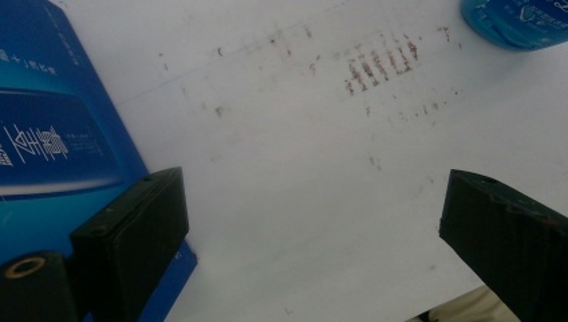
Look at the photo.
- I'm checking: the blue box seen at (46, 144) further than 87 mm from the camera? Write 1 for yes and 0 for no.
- 1
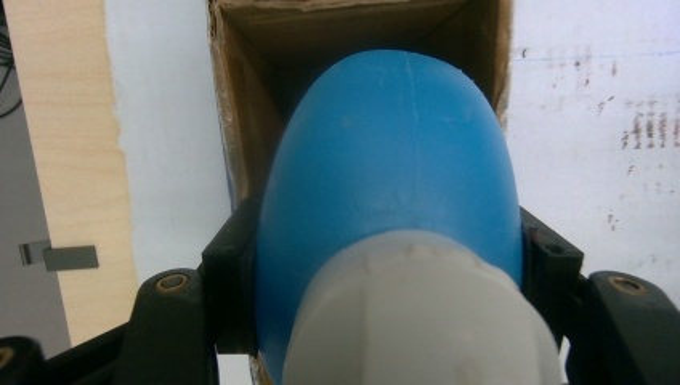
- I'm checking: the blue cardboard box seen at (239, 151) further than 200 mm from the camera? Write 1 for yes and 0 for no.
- 0
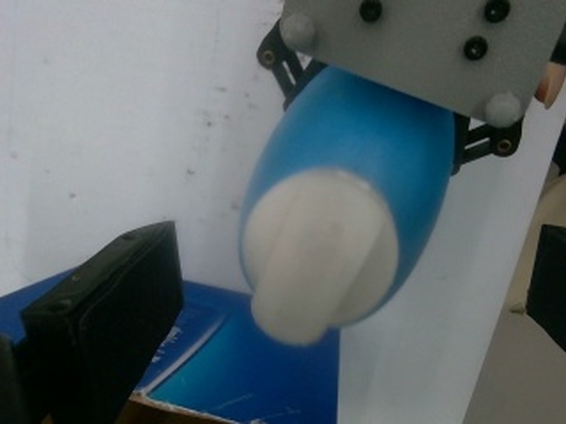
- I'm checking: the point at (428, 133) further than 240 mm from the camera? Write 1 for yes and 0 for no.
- 0
